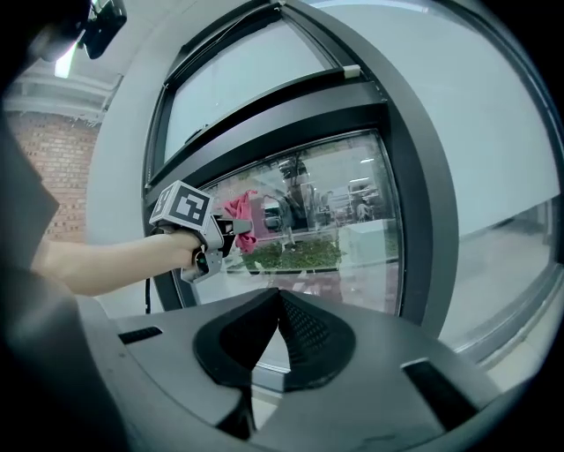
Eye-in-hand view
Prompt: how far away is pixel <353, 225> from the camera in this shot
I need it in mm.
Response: It's about 288mm away.

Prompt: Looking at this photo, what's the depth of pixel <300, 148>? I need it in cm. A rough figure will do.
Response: Somewhere near 29cm.

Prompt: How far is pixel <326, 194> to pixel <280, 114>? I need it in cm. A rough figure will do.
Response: ~20cm

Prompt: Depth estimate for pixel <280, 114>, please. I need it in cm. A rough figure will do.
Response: About 21cm from the camera.

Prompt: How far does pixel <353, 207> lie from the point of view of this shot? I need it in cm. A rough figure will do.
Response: Depth: 28cm.

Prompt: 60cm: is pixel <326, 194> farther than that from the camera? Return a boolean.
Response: False

